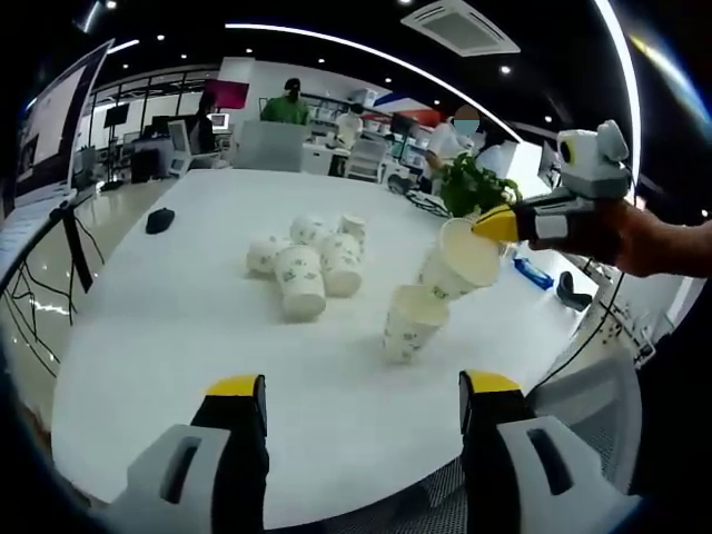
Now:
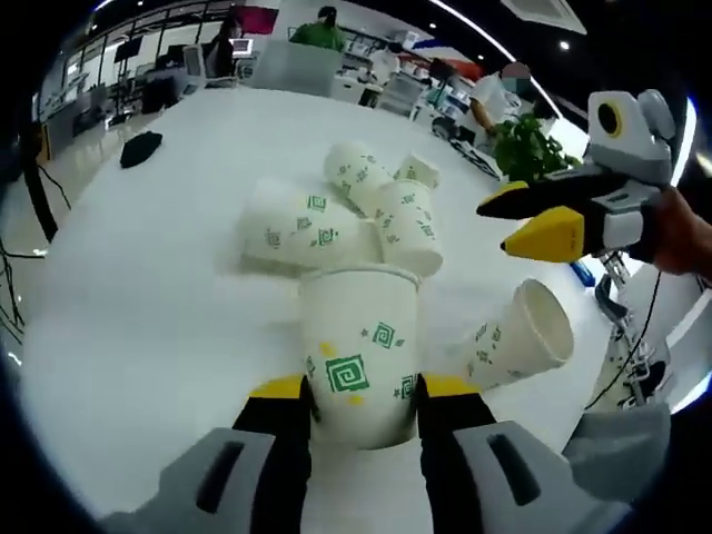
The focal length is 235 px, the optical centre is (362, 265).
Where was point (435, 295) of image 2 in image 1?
[366, 303]
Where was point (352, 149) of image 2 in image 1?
[307, 221]
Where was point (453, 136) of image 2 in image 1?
[408, 189]
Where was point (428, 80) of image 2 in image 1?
[391, 136]
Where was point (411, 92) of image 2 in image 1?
[376, 151]
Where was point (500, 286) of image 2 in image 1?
hidden
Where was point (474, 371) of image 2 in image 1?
[388, 339]
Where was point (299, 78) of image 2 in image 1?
[273, 153]
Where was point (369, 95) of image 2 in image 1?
[338, 160]
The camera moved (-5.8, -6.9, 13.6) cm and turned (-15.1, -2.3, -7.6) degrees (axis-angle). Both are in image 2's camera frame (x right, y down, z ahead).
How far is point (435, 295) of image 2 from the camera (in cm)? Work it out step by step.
In image 1: (366, 303)
Lens distortion: small
With the camera's turn undone = (366, 303) rotated by (15.1, 2.3, 7.6) degrees = (374, 242)
Disparity in x = 374 − 435 = -61 px
Pixels from centre = 374 − 362 = 12 px
Depth = (focal length × move right − pixels from centre × move ahead) / disparity = (235 × (-5.8) − 12 × 13.6) / (-61) = (-1363 − 163.2) / (-61) = -1526.2 / (-61) = 25.0 cm
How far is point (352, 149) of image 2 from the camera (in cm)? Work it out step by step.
In image 1: (307, 221)
Lens distortion: too large to triangulate
Depth ≈ 26.8 cm
